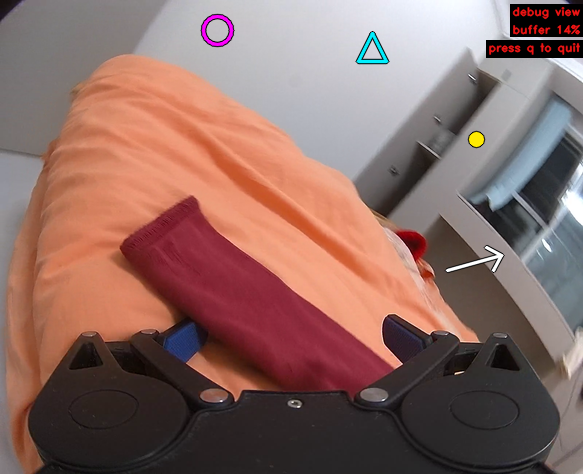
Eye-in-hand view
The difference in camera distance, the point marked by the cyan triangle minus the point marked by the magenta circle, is 34 cm.
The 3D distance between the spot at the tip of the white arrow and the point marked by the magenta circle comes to 193 cm.
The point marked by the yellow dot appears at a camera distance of 151 cm.
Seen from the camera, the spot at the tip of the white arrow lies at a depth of 138 cm.
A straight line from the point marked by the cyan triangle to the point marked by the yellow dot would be 98 cm long.
